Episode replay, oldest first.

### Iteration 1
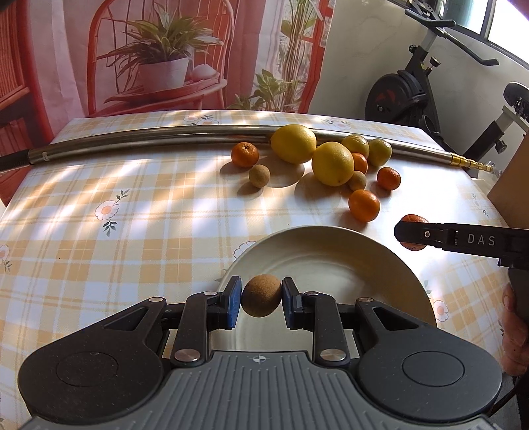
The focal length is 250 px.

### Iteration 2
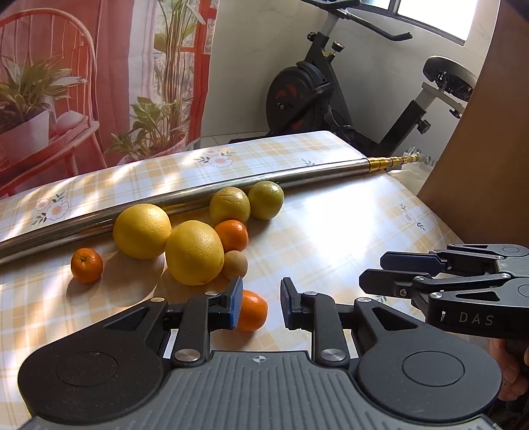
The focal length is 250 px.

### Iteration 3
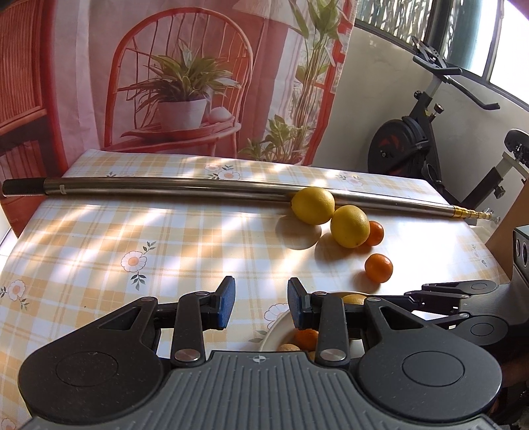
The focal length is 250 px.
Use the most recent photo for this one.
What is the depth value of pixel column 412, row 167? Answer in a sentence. The camera is separated from pixel column 412, row 167 by 1063 millimetres.
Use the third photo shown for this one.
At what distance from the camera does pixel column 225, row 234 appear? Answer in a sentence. The distance between the camera and pixel column 225, row 234 comes out to 311 millimetres.
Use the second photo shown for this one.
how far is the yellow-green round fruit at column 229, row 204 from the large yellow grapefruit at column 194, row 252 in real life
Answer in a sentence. The yellow-green round fruit at column 229, row 204 lies at a distance from the large yellow grapefruit at column 194, row 252 of about 78 millimetres.
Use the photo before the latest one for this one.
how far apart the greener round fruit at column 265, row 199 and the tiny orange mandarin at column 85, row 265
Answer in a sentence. The direct distance between the greener round fruit at column 265, row 199 and the tiny orange mandarin at column 85, row 265 works out to 206 millimetres.
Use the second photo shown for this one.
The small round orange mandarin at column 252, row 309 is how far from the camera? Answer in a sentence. The z-distance from the camera to the small round orange mandarin at column 252, row 309 is 192 millimetres.
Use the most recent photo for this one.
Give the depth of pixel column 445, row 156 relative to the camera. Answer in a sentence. Pixel column 445, row 156 sits 1087 millimetres from the camera.
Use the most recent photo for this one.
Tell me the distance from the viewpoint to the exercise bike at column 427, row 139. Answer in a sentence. The exercise bike at column 427, row 139 appears at a camera distance of 968 millimetres.
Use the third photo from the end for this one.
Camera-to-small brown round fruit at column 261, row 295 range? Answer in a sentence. The small brown round fruit at column 261, row 295 lies at roughly 134 millimetres from the camera.
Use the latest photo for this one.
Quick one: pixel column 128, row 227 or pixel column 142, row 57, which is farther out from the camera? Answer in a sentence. Of pixel column 142, row 57 and pixel column 128, row 227, the more distant from the viewpoint is pixel column 142, row 57.
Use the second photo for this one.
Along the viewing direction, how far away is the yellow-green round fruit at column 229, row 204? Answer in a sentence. The camera sees the yellow-green round fruit at column 229, row 204 at a depth of 260 millimetres.
